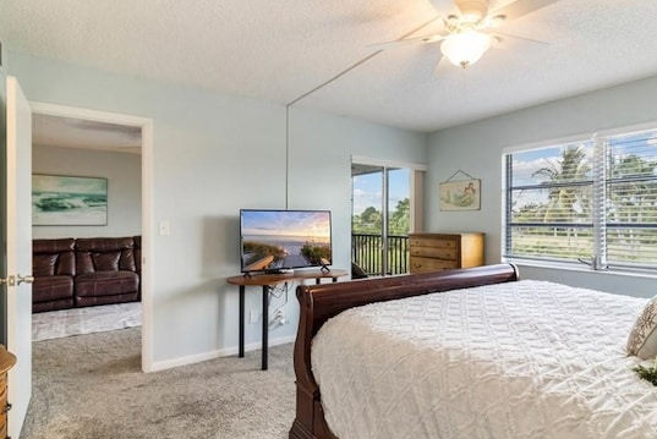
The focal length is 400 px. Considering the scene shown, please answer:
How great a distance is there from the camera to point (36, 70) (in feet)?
9.66

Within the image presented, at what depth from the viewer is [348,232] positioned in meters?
4.52

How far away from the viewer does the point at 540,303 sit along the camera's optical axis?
6.94 ft

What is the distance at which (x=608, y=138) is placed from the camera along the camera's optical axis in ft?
11.3

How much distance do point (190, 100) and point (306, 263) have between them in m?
1.79

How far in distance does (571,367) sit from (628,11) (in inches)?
81.6

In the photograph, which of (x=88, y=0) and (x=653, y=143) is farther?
(x=653, y=143)

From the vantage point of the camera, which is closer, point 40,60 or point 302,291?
point 302,291

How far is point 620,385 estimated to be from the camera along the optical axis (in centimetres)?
109

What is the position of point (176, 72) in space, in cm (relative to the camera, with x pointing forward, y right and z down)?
(320, -119, -115)

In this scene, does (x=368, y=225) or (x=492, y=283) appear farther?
(x=368, y=225)

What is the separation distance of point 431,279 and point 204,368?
209 centimetres

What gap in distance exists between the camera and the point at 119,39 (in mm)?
2642

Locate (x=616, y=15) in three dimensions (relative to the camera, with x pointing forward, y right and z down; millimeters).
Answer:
(2214, 1623, -1150)

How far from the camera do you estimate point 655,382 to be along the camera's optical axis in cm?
110

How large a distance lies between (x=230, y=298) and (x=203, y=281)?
31cm

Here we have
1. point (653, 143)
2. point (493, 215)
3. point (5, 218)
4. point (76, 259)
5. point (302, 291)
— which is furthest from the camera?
point (76, 259)

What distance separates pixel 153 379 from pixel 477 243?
3.44 meters

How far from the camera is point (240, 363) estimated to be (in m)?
3.44

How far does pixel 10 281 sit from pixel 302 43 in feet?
7.12

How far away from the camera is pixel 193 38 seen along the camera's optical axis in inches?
103

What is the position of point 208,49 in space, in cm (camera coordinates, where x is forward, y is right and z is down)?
(277, -81, -115)

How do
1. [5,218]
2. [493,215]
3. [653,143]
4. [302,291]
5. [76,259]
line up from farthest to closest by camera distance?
[76,259]
[493,215]
[653,143]
[5,218]
[302,291]
